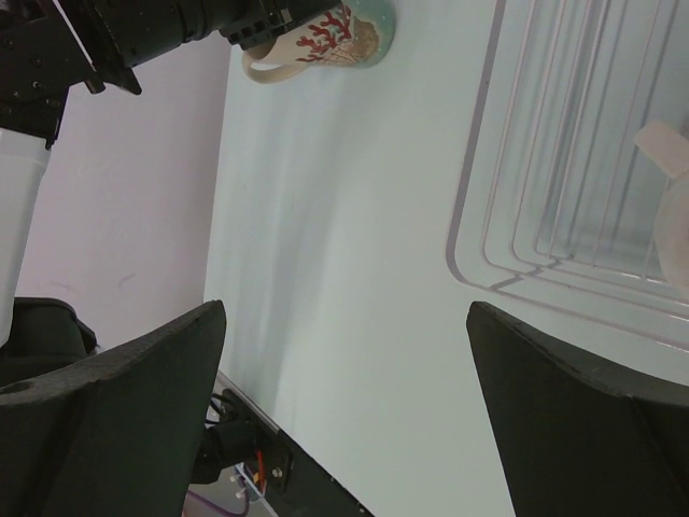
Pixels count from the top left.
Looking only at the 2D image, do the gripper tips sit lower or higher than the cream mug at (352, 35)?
lower
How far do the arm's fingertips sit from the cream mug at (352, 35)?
0.341 meters
